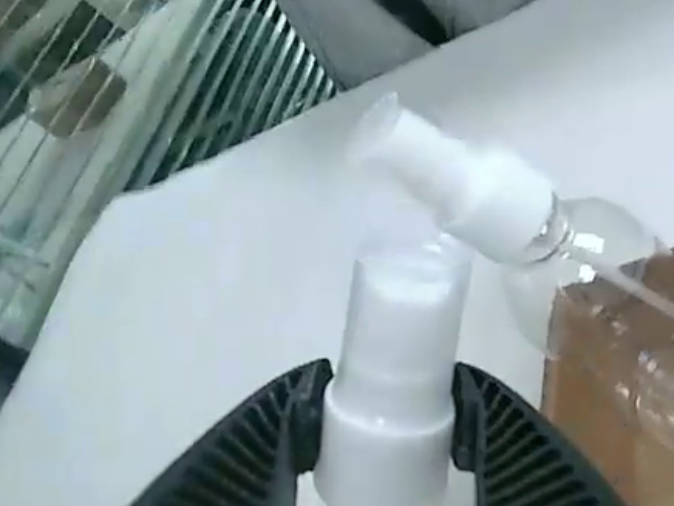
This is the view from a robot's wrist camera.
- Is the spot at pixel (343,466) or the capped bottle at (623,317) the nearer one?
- Pretty sure it's the spot at pixel (343,466).
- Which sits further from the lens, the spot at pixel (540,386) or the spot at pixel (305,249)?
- The more distant is the spot at pixel (305,249).
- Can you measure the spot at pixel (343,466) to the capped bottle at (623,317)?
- Estimated: 0.082 meters.
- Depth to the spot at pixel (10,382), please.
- The camera is 0.646 meters from the spot at pixel (10,382).
